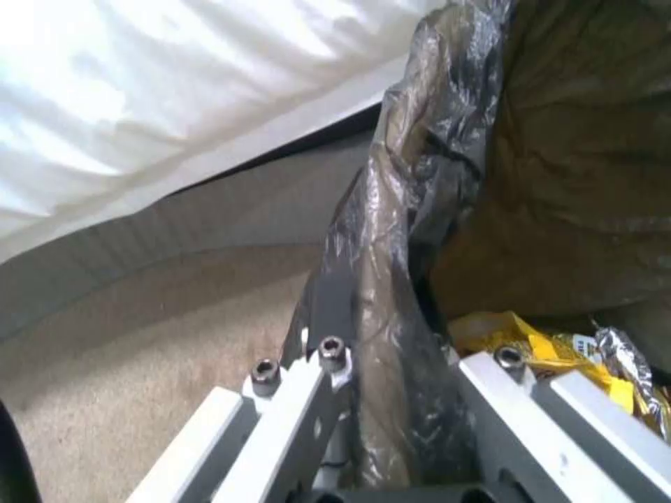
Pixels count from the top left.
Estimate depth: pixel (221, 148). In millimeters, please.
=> I'd estimate 404 millimeters.
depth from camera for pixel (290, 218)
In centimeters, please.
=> Close to 60.3 centimeters.
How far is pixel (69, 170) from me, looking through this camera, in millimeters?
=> Looks like 376 millimeters.
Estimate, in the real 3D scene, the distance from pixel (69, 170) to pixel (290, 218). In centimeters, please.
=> Straight line: 31.4 centimeters.
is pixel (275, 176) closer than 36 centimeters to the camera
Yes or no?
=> No.
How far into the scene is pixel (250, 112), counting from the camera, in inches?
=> 15.0 inches.
